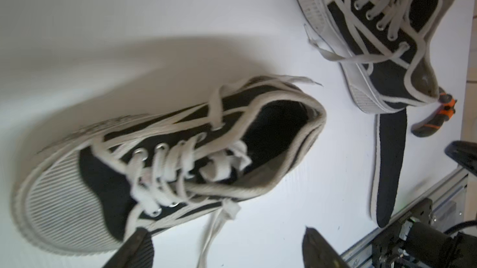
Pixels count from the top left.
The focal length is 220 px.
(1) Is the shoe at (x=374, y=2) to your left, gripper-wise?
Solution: Nope.
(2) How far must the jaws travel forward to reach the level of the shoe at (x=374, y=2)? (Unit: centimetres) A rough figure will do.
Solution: About 17 cm.
